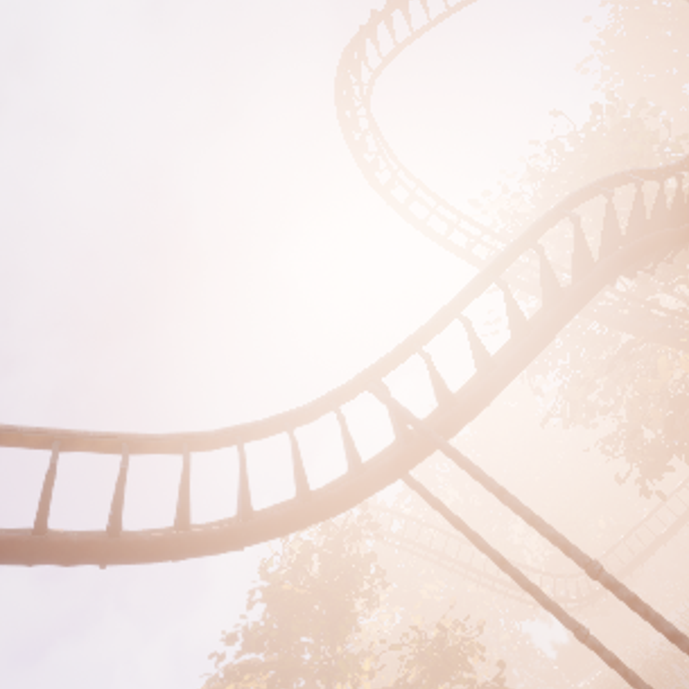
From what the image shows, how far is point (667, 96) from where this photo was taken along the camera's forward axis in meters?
66.3

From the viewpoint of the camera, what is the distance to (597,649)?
33.3 ft

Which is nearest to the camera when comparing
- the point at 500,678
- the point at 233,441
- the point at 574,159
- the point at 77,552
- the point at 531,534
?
the point at 77,552

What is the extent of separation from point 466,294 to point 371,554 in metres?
21.4

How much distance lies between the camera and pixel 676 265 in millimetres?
23881

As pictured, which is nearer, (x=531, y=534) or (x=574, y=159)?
(x=574, y=159)

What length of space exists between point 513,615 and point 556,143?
64.4 metres

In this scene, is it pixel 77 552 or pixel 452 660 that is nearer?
pixel 77 552

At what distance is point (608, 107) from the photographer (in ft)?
106

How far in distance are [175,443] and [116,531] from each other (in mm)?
1290

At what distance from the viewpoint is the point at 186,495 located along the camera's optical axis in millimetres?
10142

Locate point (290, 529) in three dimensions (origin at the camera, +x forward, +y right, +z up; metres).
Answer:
(10.64, -0.71, -2.48)

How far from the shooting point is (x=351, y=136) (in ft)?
79.1

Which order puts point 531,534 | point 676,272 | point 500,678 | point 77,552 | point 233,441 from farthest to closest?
point 531,534 → point 500,678 → point 676,272 → point 233,441 → point 77,552

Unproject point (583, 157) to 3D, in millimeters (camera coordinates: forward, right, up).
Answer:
(32772, 11446, 9069)

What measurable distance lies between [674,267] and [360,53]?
13.0 meters

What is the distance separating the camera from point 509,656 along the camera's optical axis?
6757cm

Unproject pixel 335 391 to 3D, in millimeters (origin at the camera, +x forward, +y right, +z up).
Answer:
(10782, -93, -598)

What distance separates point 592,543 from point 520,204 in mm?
32773

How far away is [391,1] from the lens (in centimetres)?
2413

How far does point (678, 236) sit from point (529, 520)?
24.7 ft

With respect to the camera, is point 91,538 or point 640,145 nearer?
point 91,538

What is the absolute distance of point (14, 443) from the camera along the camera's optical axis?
9510mm
